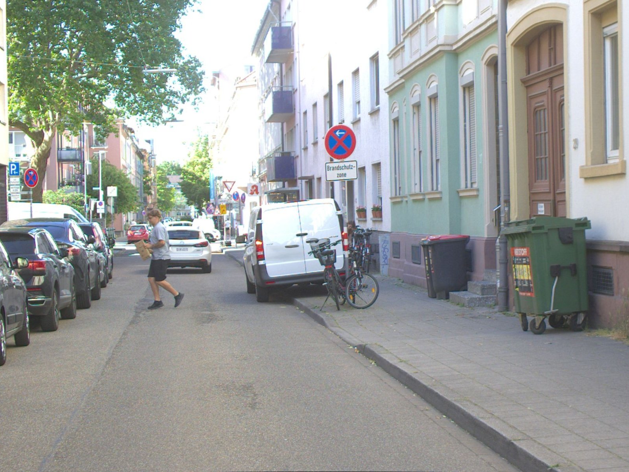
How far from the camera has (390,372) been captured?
13.9 meters

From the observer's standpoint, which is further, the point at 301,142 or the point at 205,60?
the point at 205,60

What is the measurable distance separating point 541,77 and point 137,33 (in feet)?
170

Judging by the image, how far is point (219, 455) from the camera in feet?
29.6

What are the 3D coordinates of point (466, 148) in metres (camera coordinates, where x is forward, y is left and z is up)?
(23.91, -2.69, 1.55)

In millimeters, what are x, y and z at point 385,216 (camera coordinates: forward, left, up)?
(35290, -1852, 503)

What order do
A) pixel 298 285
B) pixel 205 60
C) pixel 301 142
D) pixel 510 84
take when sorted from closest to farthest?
pixel 510 84, pixel 298 285, pixel 301 142, pixel 205 60

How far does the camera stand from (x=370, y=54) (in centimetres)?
3738

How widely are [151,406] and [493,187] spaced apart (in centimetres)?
1200

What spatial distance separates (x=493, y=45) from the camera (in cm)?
2201

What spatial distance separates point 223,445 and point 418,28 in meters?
19.7

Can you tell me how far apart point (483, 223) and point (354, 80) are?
1876 cm

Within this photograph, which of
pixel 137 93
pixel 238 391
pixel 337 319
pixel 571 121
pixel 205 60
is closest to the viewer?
pixel 238 391

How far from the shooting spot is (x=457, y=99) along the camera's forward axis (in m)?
23.9

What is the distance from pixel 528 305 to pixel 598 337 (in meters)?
1.43

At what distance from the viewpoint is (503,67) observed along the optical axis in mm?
21825

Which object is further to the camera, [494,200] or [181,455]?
[494,200]

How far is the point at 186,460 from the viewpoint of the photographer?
881cm

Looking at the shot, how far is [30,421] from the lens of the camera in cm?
1068

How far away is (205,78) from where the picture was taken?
76993 millimetres

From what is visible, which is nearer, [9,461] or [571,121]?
[9,461]

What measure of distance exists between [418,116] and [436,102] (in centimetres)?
200

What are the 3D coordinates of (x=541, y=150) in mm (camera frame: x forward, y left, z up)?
(19655, -3311, 1248)
